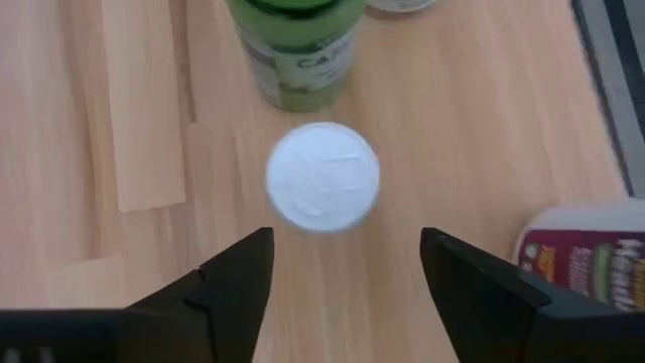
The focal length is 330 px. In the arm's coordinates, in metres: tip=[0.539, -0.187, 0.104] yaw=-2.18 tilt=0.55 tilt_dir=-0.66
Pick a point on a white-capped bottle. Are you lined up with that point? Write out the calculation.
White-capped bottle: at (323, 176)
Going straight down, the gripper lands at: (338, 241)
Gap right in the picture ≈ -0.010 m
Gap up in the picture ≈ 0.018 m
Picture right, in the arm's axes = (cos(yaw), sin(yaw)) = (cos(-2.18), sin(-2.18)) = (-0.572, -0.820)
Picture up, in the arm's axes = (-sin(yaw), cos(yaw)) = (0.820, -0.572)
Move = gap right × picture right + gap up × picture up = -0.010 × (-0.572, -0.820) + 0.018 × (0.820, -0.572) = (0.020, -0.002) m
Goal = tip + move = (0.539, -0.187) + (0.020, -0.002) = (0.559, -0.189) m
Length of the move = √(0.020² + (-0.002)²) = 0.02010 m
Lined up (within 0.02 m)? 0.02010 ≥ 0.02, so no
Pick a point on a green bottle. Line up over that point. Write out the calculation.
Green bottle: at (297, 45)
Going straight down, the gripper lands at: (338, 241)
Gap right in the picture ≈ -0.017 m
Gap up in the picture ≈ 0.060 m
Picture right, in the arm's axes = (cos(yaw), sin(yaw)) = (cos(-2.18), sin(-2.18)) = (-0.572, -0.820)
Picture up, in the arm's axes = (-sin(yaw), cos(yaw)) = (0.820, -0.572)
Move = gap right × picture right + gap up × picture up = -0.017 × (-0.572, -0.820) + 0.060 × (0.820, -0.572) = (0.059, -0.020) m
Goal = tip + move = (0.539, -0.187) + (0.059, -0.020) = (0.598, -0.207) m
Length of the move = √(0.059² + (-0.020)²) = 0.062 m
Lined up already (within 0.02 m)? 0.062 ≥ 0.02, so no
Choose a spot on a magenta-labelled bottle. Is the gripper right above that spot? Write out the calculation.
Magenta-labelled bottle: at (584, 247)
Going straight down, the gripper lands at: (338, 241)
Gap right in the picture ≈ 0.091 m
Gap up in the picture ≈ -0.003 m
Picture right, in the arm's axes = (cos(yaw), sin(yaw)) = (cos(-2.18), sin(-2.18)) = (-0.572, -0.820)
Picture up, in the arm's axes = (-sin(yaw), cos(yaw)) = (0.820, -0.572)
Move = gap right × picture right + gap up × picture up = 0.091 × (-0.572, -0.820) + (-0.003) × (0.820, -0.572) = (-0.055, -0.073) m
Goal = tip + move = (0.539, -0.187) + (-0.055, -0.073) = (0.484, -0.260) m
Length of the move = √((-0.055)² + (-0.073)²) = 0.091 m
Lined up (within 0.02 m)? 0.091 ≥ 0.02, so no
